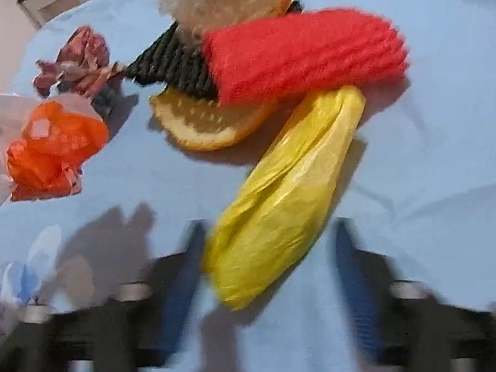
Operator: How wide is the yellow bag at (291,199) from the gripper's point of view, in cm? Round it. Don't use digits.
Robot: Four centimetres.
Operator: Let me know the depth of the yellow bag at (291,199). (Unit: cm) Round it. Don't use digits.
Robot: Twelve centimetres.
